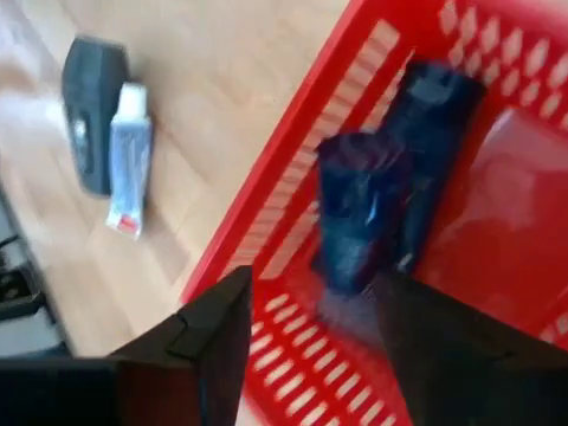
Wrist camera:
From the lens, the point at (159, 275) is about 26.5 centimetres away.
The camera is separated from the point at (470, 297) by 14.7 centimetres.
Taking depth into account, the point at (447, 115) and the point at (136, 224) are 21.0 centimetres apart.
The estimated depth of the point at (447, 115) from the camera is 12.7 centimetres.
